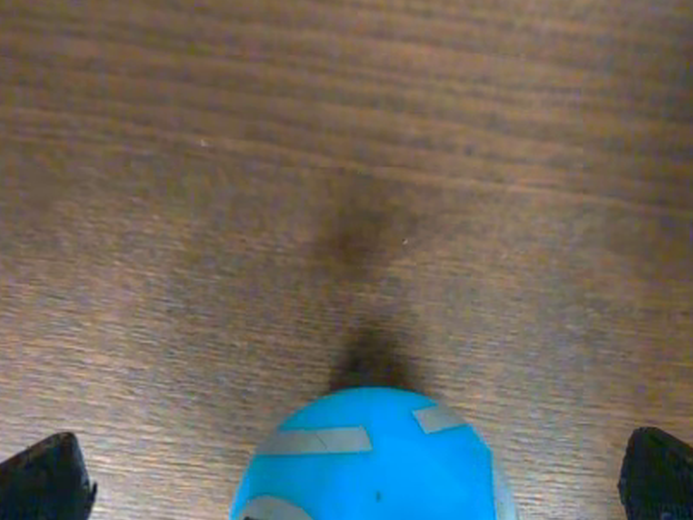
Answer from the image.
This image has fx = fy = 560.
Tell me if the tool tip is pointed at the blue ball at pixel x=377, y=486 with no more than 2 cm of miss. yes
